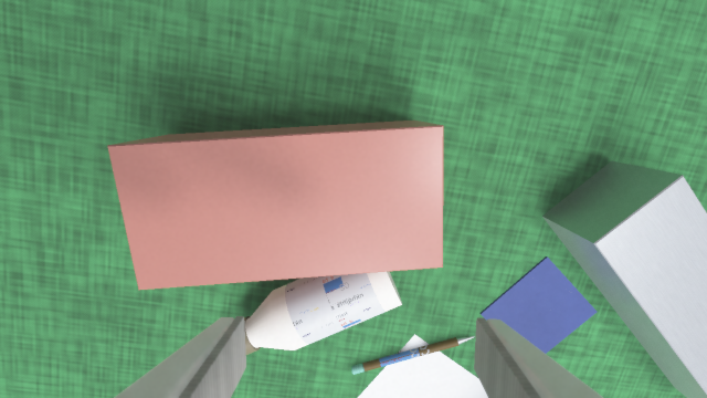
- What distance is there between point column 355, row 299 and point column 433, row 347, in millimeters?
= 122
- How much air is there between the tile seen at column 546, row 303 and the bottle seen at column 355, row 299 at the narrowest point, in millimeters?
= 91
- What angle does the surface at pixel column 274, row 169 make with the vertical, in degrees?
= 90
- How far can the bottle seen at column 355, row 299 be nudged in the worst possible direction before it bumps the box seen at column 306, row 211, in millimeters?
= 6
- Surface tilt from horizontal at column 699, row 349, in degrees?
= 0
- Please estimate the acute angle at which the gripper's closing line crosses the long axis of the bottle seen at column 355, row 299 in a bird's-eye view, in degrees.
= 24
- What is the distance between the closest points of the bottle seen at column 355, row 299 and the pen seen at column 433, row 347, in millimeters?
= 62
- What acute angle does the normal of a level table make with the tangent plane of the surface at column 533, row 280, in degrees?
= 90
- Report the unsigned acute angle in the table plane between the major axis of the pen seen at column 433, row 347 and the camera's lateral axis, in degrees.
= 16
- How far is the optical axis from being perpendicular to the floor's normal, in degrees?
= 76
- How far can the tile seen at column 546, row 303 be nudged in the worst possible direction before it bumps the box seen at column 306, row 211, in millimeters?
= 110
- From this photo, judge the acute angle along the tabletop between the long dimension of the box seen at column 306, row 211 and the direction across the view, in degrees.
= 3
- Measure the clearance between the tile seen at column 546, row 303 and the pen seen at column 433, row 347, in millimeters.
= 19
